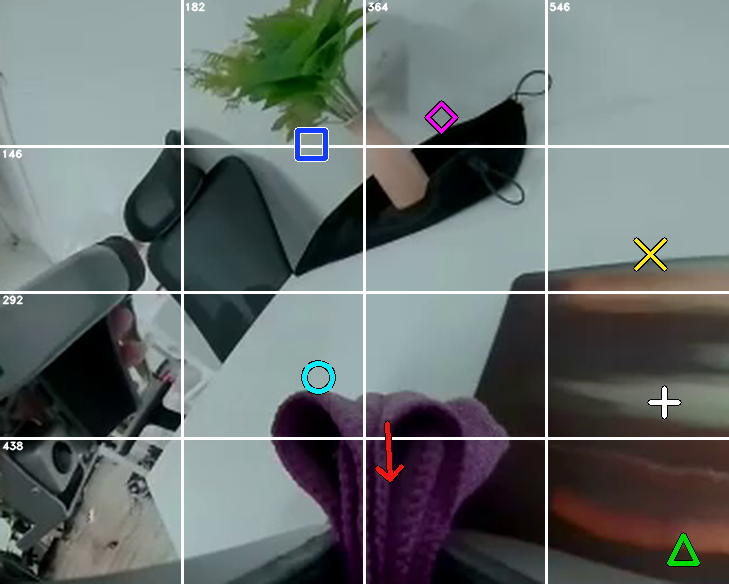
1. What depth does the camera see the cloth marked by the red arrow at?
84 mm
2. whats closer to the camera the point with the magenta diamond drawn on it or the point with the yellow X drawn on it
The point with the yellow X drawn on it
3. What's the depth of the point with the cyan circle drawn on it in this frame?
276 mm
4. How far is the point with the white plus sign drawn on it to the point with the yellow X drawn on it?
103 mm
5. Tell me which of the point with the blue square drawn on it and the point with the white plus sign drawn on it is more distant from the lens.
The point with the blue square drawn on it
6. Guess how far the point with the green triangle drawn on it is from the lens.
57 mm
